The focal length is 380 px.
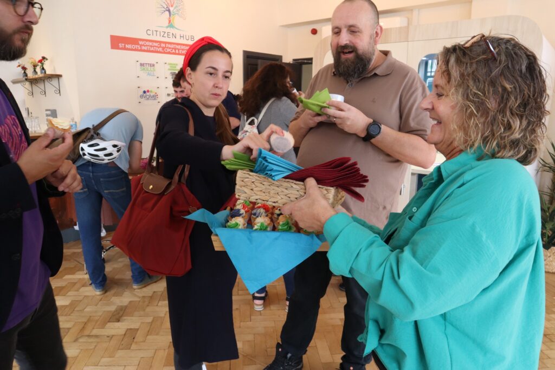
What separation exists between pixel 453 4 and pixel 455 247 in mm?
6448

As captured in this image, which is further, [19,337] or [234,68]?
[234,68]

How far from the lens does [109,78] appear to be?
521 cm

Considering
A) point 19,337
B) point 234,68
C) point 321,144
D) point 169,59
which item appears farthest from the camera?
point 234,68

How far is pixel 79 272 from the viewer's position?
3533 mm

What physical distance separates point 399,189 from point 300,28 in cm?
665

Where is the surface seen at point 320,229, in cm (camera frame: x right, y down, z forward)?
(12, 12, 106)

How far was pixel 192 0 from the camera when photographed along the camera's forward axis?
19.5 feet

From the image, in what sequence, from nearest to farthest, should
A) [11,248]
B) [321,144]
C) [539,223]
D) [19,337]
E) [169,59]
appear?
1. [539,223]
2. [11,248]
3. [19,337]
4. [321,144]
5. [169,59]

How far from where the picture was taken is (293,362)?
2098 mm

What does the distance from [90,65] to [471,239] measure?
5.39 m

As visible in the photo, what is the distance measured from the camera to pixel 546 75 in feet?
3.27

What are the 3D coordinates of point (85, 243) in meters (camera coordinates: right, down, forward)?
(-1.57, 0.48, 3.10)

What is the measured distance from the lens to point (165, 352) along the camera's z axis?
2393 mm

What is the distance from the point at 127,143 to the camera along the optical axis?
3080mm

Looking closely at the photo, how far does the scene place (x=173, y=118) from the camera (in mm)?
1482

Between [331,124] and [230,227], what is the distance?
90 cm

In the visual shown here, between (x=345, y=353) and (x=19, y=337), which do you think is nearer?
(x=19, y=337)

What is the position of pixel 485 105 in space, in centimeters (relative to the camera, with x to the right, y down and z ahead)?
(49, -19, 90)

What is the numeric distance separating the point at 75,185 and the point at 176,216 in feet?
1.26

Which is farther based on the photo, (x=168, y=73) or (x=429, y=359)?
(x=168, y=73)

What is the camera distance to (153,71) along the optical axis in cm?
564

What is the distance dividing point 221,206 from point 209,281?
334 mm
